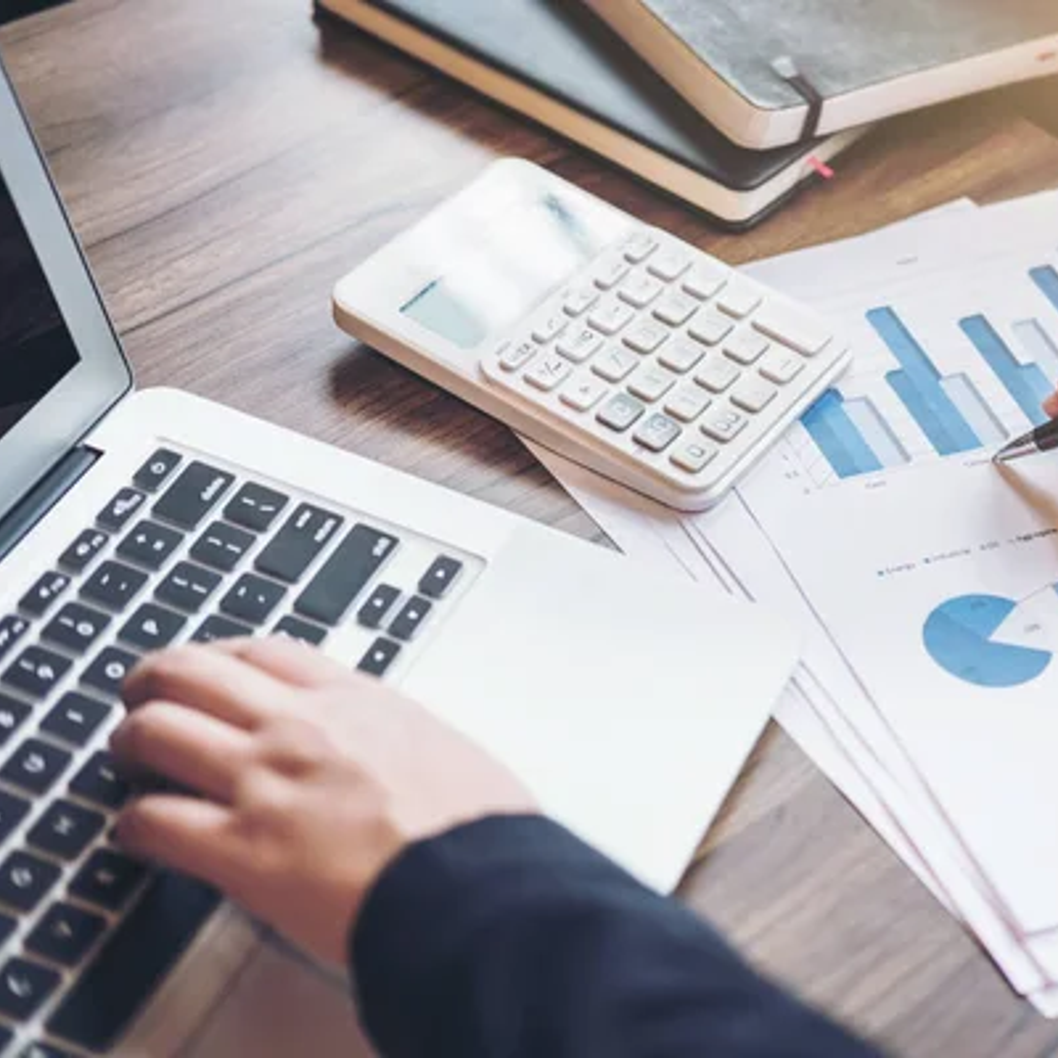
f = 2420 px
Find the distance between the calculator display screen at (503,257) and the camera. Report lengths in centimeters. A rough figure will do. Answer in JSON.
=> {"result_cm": 73}
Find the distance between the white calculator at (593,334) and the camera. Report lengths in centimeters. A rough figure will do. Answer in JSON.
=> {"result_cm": 71}
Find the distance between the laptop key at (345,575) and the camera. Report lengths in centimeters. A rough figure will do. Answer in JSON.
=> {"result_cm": 63}
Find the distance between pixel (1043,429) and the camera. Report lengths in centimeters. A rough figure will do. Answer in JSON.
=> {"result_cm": 71}
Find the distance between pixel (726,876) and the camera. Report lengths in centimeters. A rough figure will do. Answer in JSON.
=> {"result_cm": 61}
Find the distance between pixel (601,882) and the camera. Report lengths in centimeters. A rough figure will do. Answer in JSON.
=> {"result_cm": 57}
